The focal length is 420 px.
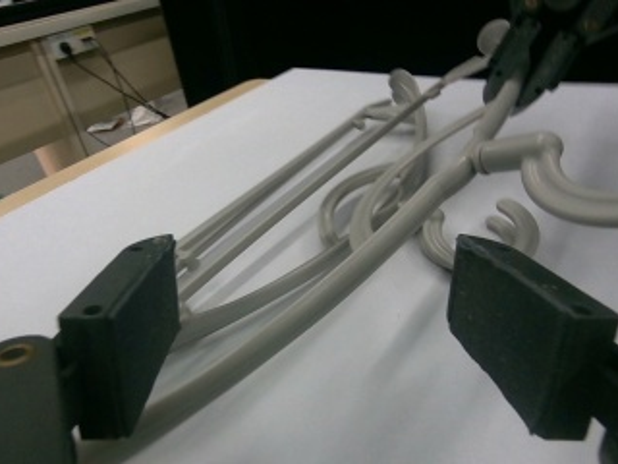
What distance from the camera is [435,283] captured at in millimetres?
257

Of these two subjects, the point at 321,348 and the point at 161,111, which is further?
the point at 161,111

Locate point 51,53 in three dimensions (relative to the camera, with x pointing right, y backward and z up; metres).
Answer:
(-0.890, -1.369, 0.618)

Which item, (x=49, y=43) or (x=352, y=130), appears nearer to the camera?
(x=352, y=130)

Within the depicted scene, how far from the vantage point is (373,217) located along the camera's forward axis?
0.28 meters

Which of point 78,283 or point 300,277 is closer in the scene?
point 300,277

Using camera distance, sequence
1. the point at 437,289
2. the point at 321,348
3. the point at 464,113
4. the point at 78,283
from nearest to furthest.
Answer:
the point at 321,348 → the point at 437,289 → the point at 78,283 → the point at 464,113

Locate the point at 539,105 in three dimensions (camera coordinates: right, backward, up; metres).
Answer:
(0.234, -0.441, 0.129)

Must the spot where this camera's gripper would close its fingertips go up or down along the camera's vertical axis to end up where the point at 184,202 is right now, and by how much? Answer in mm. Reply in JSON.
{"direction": "up", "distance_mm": 33}

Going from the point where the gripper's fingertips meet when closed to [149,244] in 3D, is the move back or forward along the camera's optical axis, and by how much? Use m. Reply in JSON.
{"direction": "back", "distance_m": 0.022}

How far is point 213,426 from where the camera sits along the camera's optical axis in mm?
192

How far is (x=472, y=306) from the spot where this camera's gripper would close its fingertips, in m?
0.04

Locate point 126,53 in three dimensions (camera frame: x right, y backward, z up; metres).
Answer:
(-0.709, -1.565, 0.694)

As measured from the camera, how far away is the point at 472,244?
0.318 ft

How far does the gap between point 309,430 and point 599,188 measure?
277 mm

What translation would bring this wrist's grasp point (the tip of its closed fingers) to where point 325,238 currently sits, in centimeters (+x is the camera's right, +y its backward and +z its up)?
(0.8, -17.1, 0.2)

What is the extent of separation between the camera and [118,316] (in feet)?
0.22

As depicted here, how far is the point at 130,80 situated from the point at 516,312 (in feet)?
5.97

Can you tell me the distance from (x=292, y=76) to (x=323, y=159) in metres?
0.30

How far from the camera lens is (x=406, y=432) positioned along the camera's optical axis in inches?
7.29

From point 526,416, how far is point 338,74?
1.968 ft

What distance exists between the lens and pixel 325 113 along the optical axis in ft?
1.64

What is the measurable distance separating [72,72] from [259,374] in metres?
1.63

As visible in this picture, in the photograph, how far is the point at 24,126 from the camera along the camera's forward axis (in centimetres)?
140.2

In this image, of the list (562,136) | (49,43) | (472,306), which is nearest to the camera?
(472,306)

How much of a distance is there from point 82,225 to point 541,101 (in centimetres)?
46.7

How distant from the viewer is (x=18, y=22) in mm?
1272
